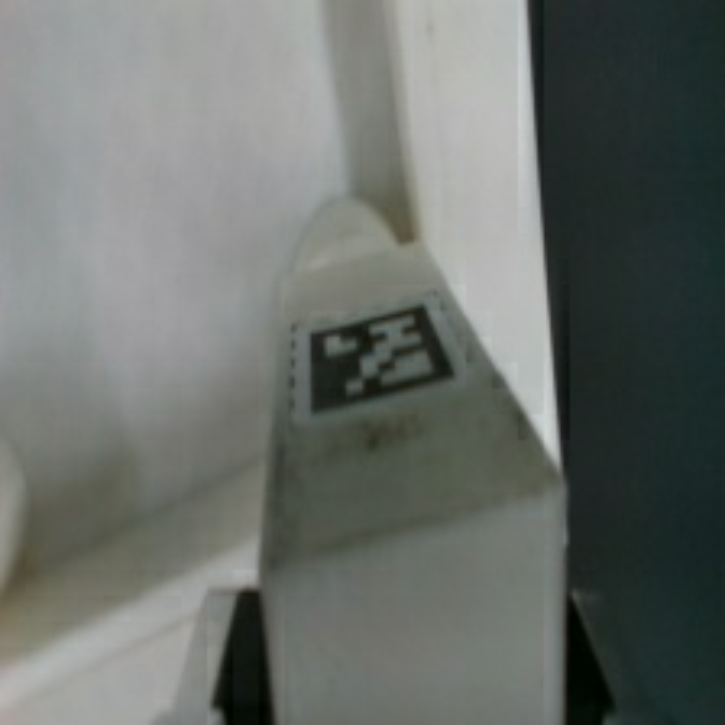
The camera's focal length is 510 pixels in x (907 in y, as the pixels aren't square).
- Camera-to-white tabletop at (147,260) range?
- 0.139 m.
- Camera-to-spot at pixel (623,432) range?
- 0.163 m.
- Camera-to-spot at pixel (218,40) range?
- 0.130 m.
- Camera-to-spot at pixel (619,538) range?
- 0.170 m.
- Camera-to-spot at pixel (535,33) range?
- 0.137 m.
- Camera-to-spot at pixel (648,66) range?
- 0.142 m.
